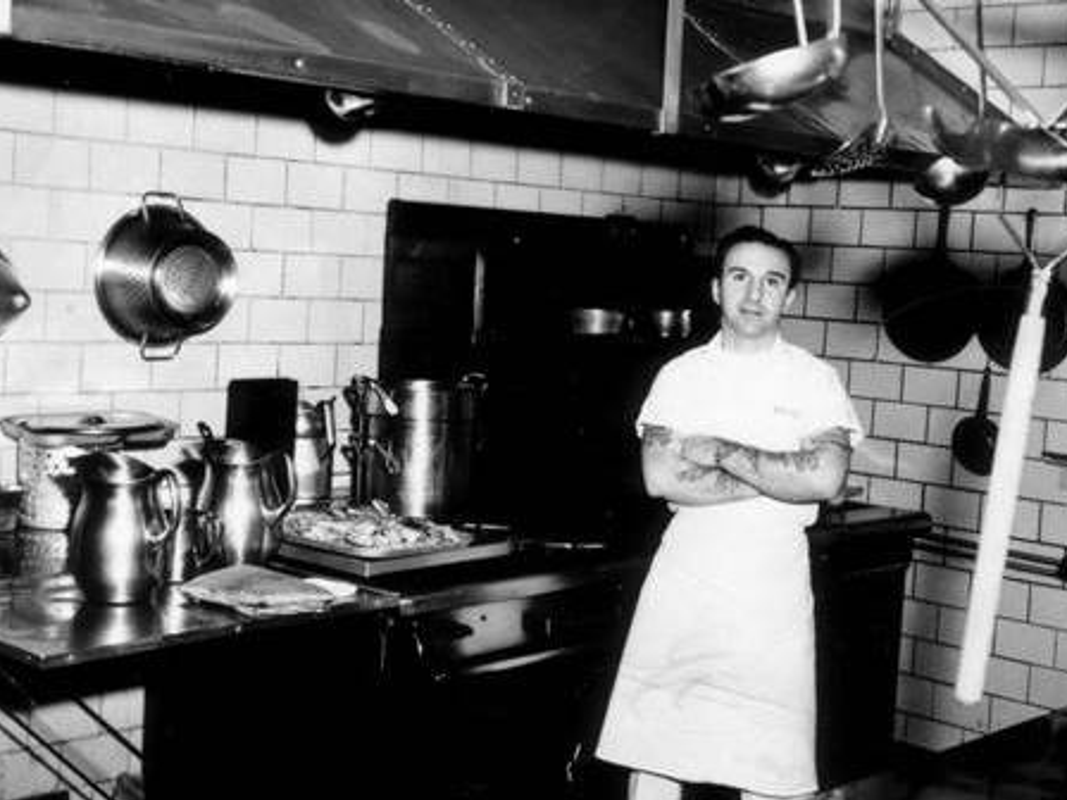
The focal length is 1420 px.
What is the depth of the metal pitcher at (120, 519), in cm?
337.9
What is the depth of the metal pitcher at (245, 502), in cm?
382.2
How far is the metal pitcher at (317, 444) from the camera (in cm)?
464.1
